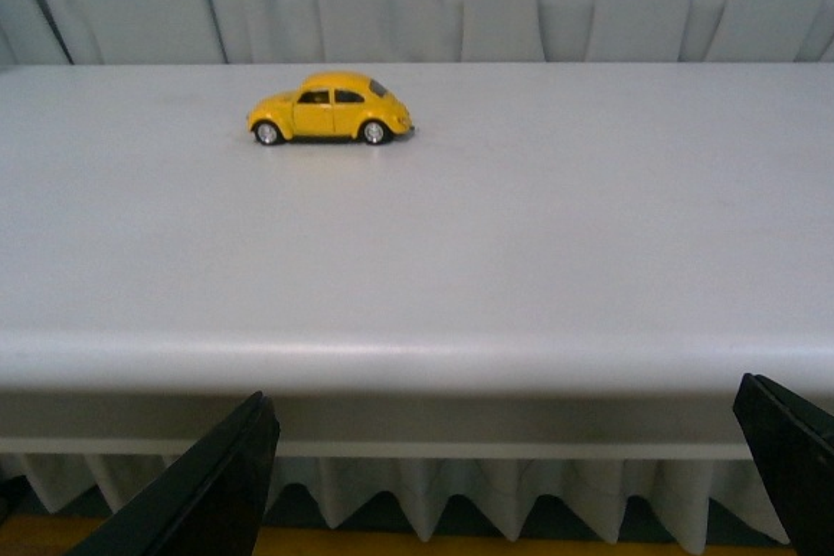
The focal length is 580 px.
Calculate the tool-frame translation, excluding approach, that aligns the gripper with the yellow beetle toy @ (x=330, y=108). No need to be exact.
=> Go 9 centimeters to the left and 4 centimeters down.
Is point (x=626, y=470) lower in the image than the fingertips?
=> Yes.
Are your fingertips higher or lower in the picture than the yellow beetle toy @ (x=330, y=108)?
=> The fingertips are lower in the picture.
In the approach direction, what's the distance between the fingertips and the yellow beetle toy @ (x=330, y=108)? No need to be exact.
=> 34 centimeters forward.
